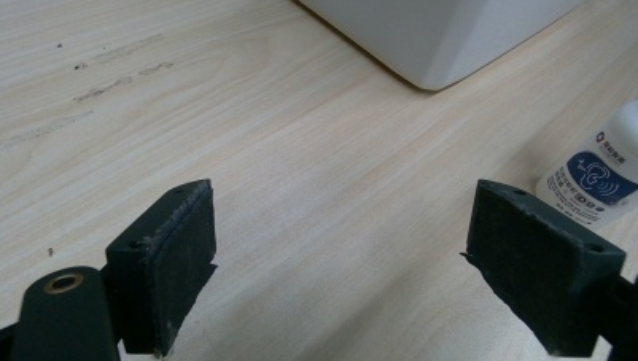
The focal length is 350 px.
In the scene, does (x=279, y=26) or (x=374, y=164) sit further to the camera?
(x=279, y=26)

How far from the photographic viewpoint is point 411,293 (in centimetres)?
13.2

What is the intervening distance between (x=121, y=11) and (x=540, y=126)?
25.6 centimetres

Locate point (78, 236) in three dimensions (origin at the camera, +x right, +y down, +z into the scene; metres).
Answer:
(-0.093, 0.022, 0.131)

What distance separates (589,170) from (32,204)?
0.22 m

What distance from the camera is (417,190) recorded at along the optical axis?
15.8 centimetres

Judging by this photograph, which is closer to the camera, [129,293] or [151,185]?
[129,293]

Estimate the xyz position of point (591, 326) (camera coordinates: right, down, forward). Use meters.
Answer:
(0.053, 0.028, 0.068)

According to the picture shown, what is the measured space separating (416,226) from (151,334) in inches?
4.33

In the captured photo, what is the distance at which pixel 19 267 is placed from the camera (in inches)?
4.83

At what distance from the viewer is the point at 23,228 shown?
13.1 cm

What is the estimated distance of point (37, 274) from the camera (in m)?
0.12

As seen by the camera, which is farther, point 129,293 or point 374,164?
point 374,164

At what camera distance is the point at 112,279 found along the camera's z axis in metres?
0.06

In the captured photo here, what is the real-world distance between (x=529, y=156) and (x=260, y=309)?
0.15 metres

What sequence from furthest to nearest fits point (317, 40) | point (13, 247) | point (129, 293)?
point (317, 40) → point (13, 247) → point (129, 293)

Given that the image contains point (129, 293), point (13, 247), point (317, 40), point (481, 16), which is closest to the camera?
point (129, 293)

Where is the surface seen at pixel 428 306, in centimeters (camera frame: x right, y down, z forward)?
(4.1, 4.7, 13.0)

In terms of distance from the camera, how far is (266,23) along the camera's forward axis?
0.22 metres

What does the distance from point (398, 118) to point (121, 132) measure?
0.14m

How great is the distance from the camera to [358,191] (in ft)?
0.51

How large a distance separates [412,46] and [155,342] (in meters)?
0.17

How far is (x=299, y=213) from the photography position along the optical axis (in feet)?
0.48
